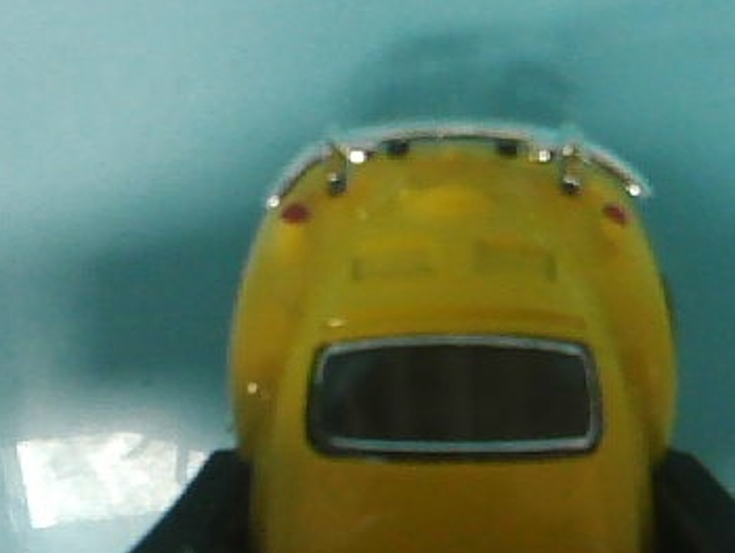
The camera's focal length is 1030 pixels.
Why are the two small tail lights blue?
They're red, not blue.
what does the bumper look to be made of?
Shiny chrome or metal
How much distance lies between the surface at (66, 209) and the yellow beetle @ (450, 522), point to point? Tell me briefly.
Around 73 millimetres.
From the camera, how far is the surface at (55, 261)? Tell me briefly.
Somewhere near 139 millimetres.
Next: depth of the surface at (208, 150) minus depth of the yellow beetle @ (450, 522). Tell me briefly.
46 millimetres more distance.
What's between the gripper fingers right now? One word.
Car
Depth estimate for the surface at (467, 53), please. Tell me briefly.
Close to 131 millimetres.
